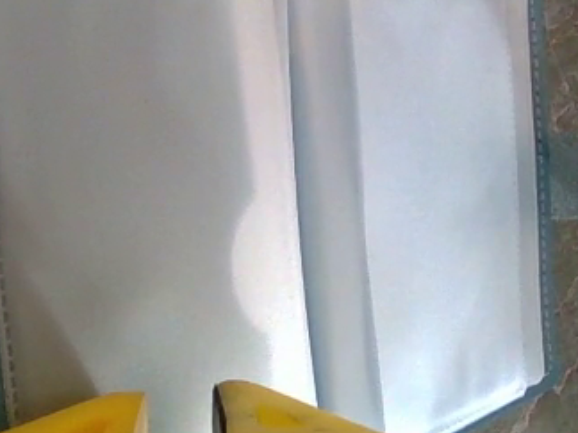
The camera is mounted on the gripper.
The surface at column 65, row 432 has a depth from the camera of 77 millimeters.
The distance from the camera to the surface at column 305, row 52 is 127 millimeters.
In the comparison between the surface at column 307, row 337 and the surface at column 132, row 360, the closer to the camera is the surface at column 132, row 360.
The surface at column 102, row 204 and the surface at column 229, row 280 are 27 millimeters apart.
